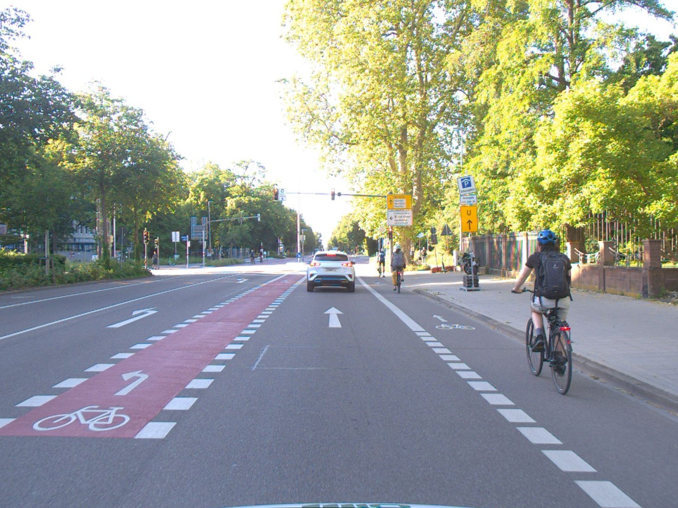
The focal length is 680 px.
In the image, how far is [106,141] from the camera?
130 ft

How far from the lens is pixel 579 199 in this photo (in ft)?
70.5

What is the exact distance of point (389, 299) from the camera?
70.2 ft

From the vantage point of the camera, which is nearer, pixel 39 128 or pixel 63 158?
pixel 39 128

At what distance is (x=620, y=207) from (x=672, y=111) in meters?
3.70

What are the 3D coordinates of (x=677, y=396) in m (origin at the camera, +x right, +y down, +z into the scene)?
(3.40, 1.36, 6.98)

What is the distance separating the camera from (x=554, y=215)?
23.6 metres

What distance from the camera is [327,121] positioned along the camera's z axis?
50.8 metres

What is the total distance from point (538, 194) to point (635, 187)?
3.73 metres

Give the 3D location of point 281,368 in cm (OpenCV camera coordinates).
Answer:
(-74, 139, 869)

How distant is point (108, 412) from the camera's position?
248 inches

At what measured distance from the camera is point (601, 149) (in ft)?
68.2

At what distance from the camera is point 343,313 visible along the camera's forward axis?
16215 mm

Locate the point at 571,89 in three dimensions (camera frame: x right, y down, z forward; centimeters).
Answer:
(691, -467, 2051)

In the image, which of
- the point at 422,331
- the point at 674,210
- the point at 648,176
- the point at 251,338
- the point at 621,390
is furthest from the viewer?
the point at 648,176

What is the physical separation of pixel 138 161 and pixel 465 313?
89.9ft

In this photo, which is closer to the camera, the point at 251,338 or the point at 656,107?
the point at 251,338

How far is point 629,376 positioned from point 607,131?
13655 mm

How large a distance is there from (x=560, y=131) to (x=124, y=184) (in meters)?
27.6

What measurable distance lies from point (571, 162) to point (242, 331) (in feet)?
41.9

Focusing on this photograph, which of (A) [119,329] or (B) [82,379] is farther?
(A) [119,329]

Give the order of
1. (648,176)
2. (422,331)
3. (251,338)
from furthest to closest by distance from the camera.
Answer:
(648,176) → (422,331) → (251,338)

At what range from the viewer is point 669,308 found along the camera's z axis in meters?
14.9
